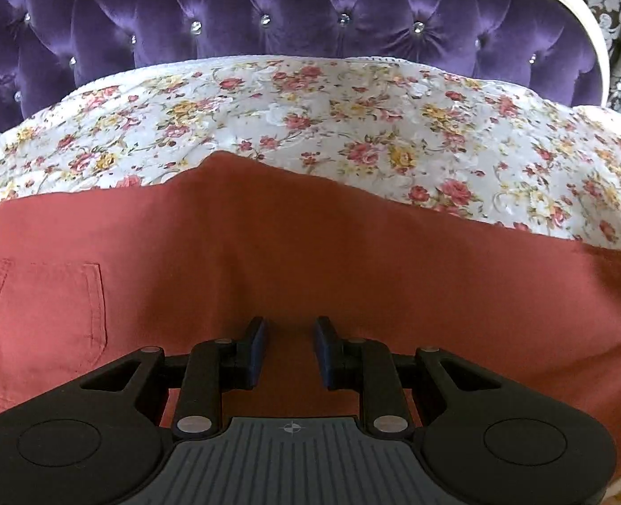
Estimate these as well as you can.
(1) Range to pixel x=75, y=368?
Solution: 13.3cm.
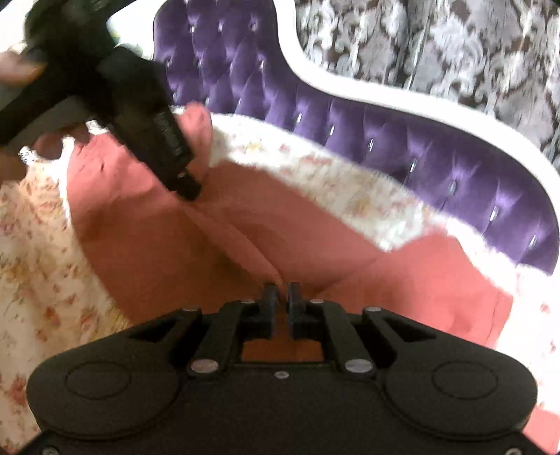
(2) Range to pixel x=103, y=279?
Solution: 19.9cm.
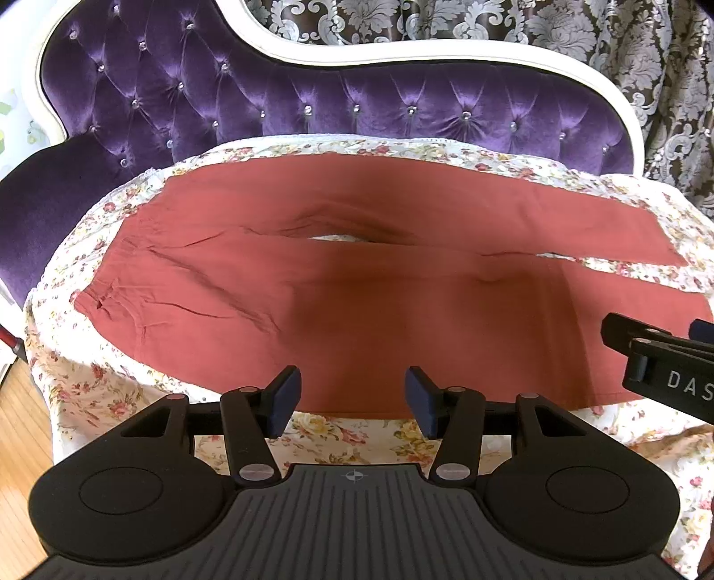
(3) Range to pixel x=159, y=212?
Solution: 42.2cm.
